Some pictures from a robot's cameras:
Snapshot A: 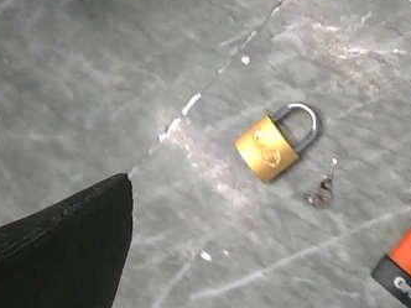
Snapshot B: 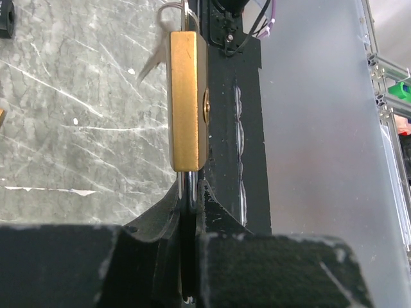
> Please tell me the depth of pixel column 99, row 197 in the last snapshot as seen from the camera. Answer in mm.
298
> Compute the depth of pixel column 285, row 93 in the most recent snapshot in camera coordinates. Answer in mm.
487
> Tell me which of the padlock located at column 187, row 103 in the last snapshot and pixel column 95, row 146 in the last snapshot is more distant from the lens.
pixel column 95, row 146 in the last snapshot
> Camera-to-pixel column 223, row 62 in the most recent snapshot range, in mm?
432
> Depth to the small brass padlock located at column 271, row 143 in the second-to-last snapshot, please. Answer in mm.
326
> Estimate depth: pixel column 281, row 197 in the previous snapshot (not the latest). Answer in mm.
333
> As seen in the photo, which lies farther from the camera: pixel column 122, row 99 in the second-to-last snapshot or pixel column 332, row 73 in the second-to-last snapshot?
pixel column 122, row 99 in the second-to-last snapshot
